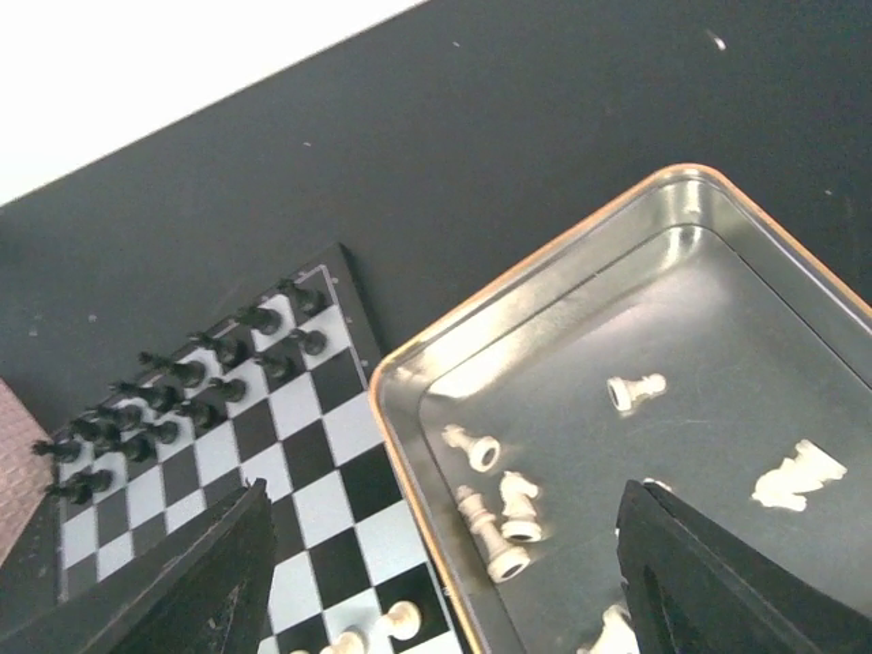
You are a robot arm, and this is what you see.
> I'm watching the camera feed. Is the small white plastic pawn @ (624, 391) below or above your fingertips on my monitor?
above
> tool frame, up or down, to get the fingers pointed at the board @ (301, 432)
down
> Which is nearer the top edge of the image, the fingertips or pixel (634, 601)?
the fingertips
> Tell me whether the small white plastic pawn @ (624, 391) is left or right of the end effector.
right
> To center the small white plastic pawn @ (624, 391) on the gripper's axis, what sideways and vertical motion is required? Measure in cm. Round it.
right by 9 cm / down by 7 cm
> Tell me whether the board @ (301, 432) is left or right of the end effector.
left
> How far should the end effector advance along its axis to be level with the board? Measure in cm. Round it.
about 18 cm
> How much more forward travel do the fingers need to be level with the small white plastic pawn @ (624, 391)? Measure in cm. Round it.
about 14 cm
